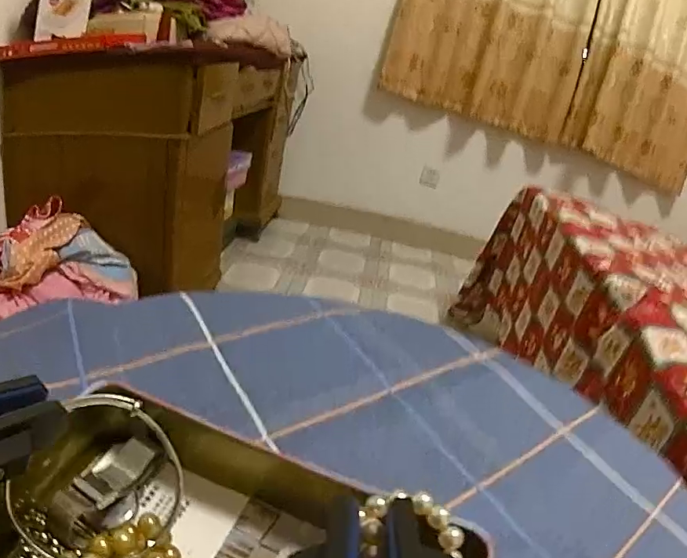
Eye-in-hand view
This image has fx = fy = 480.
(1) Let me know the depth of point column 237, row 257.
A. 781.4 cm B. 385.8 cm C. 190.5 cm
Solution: C. 190.5 cm
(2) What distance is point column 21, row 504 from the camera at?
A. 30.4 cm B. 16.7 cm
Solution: B. 16.7 cm
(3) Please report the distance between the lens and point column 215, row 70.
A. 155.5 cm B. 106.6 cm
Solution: B. 106.6 cm
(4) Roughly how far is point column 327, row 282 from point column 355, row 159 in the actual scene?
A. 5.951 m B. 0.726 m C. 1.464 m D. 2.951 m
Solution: B. 0.726 m
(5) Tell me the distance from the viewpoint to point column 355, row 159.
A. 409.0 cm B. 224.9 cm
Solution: B. 224.9 cm
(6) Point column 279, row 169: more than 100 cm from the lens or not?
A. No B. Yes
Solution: B. Yes
